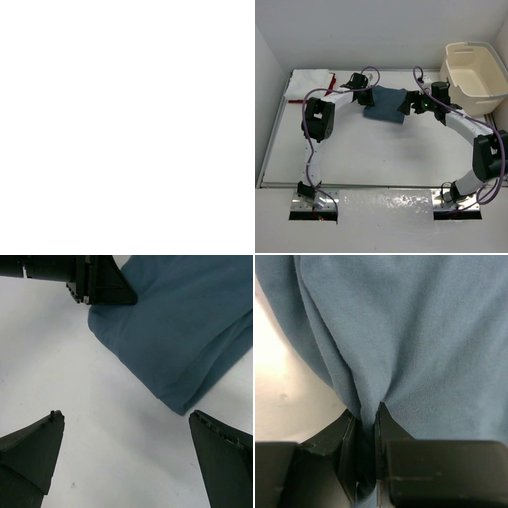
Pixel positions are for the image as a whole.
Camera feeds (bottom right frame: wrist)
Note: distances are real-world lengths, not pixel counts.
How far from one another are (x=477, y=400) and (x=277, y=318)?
0.519 ft

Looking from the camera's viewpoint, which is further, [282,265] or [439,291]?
[439,291]

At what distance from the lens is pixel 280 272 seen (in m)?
0.105

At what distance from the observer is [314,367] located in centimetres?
12.6

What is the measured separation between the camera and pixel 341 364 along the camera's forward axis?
0.112 metres

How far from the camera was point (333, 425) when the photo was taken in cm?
9.8

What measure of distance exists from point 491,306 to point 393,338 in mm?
86

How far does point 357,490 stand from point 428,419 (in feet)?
0.229

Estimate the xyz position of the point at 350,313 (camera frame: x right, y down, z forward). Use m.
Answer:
(-0.017, -0.038, 0.116)

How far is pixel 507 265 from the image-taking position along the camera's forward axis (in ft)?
0.513

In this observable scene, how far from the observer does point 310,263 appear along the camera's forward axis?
10.5cm

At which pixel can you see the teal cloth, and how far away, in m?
(443, 333), 0.143 m

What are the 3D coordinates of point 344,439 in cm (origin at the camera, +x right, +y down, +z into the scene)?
(-1.5, 2.3, 8.0)

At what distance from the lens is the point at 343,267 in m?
0.114

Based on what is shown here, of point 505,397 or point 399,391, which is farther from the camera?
point 505,397

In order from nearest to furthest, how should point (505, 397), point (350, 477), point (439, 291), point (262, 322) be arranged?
point (350, 477), point (262, 322), point (439, 291), point (505, 397)

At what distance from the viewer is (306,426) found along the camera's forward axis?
14.1cm

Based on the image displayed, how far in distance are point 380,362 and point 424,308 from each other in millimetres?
48
